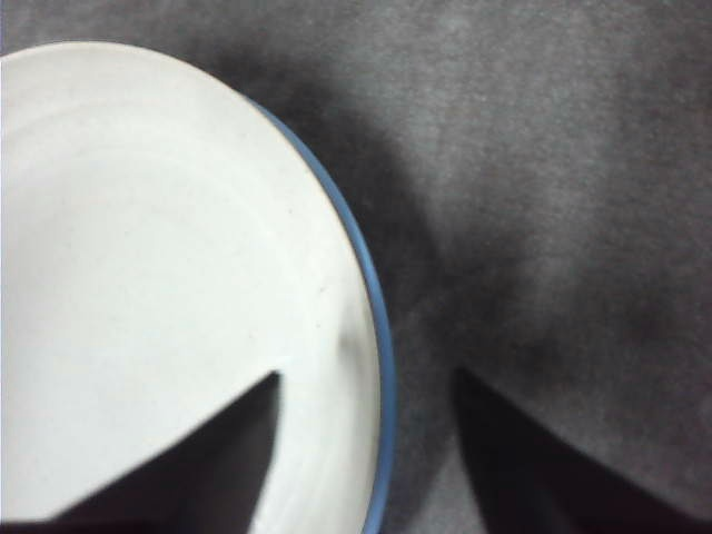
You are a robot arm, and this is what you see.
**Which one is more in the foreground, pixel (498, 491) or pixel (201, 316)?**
pixel (498, 491)

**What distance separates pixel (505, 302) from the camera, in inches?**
5

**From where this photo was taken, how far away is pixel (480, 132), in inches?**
6

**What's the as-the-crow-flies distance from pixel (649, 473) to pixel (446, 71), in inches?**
5

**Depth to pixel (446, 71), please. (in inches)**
6

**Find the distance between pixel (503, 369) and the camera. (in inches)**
5

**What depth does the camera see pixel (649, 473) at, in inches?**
5

